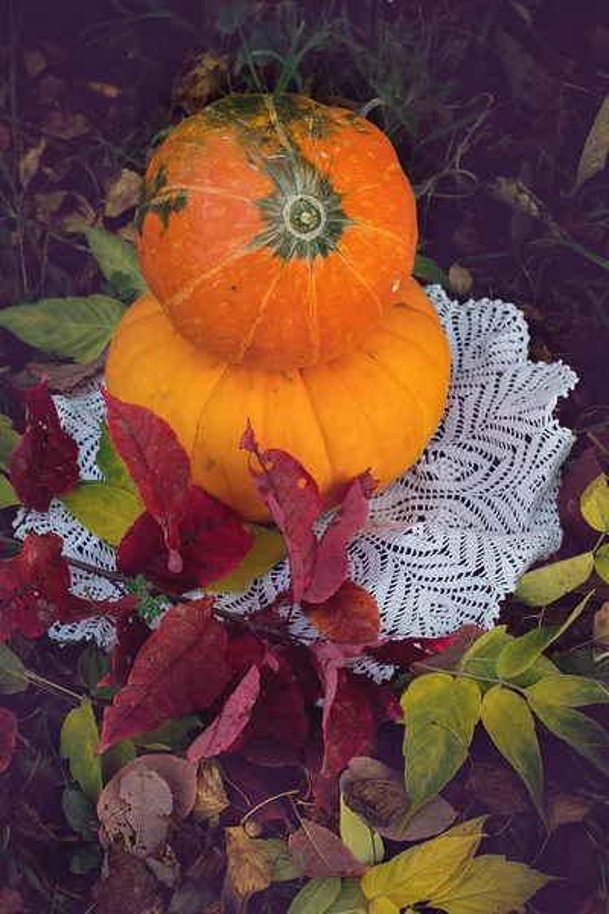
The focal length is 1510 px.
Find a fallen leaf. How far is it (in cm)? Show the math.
Pixel: (153, 466)
Endpoints: (105, 390), (181, 567)
Apparent span = sqrt((181 - 105)^2 + (567 - 390)^2) = 193 px
Physical span: about 10.5 cm
Distance = focal length * physical span / apparent span = 1510 * 10.5 / 193 = 82.2 cm
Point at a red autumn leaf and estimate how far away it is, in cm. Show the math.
Pixel: (288, 508)
Endpoints: (248, 422), (306, 588)
Apparent span = sqrt((306 - 248)^2 + (588 - 422)^2) = 176 px
Physical span: about 9.6 cm
Distance = focal length * physical span / apparent span = 1510 * 9.6 / 176 = 82.4 cm
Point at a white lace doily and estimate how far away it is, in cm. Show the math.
Pixel: (428, 506)
Endpoints: (76, 579), (570, 447)
Apparent span = sqrt((570 - 76)^2 + (579 - 447)^2) = 511 px
Physical span: about 32.2 cm
Distance = focal length * physical span / apparent span = 1510 * 32.2 / 511 = 95.2 cm
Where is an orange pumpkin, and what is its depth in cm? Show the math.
Pixel: (293, 404)
Endpoints: (110, 389), (445, 401)
Apparent span = sqrt((445 - 110)^2 + (401 - 389)^2) = 335 px
Physical span: about 19.9 cm
Distance = focal length * physical span / apparent span = 1510 * 19.9 / 335 = 89.7 cm
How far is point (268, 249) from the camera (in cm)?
81.6
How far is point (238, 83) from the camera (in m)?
1.19
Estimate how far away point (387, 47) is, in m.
1.18
